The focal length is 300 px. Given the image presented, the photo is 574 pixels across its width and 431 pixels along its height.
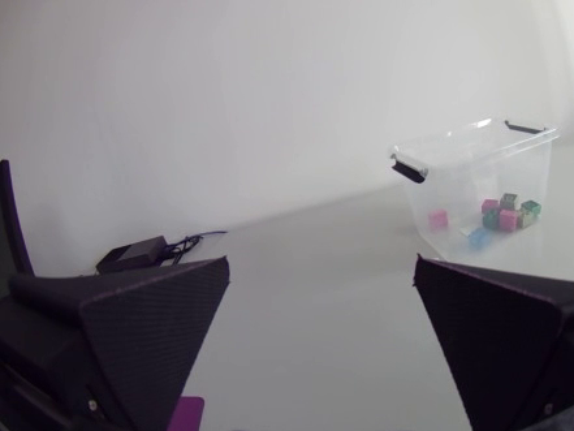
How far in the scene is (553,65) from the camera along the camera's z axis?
1.919 ft

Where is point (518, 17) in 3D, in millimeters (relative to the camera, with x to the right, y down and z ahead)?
(709, -609, 545)

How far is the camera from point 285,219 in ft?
2.710

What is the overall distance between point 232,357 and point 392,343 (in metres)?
0.233

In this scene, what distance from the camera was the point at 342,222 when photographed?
27.47 inches

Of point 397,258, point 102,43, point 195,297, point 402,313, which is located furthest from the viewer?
point 102,43

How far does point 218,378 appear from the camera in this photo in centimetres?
37.4

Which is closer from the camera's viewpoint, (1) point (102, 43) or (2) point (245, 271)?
(2) point (245, 271)

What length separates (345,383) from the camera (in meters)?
0.309

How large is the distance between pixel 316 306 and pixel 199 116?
0.590 meters

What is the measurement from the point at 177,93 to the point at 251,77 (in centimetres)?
21.9

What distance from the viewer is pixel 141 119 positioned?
0.771 m

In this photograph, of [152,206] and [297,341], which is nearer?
[297,341]

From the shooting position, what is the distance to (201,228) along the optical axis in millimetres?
896

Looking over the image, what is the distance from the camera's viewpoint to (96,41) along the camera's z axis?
67.7cm

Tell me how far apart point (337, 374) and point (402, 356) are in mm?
83

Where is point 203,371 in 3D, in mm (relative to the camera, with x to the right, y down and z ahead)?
(-131, 238, 393)

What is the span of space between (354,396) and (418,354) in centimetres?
9.2

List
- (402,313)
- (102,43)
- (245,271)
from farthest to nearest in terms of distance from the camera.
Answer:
(102,43)
(245,271)
(402,313)

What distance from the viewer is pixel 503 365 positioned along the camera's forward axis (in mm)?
49

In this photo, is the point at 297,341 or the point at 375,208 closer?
the point at 297,341

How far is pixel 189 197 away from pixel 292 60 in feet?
1.610

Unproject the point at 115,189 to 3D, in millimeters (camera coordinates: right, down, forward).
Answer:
(-579, -73, 868)
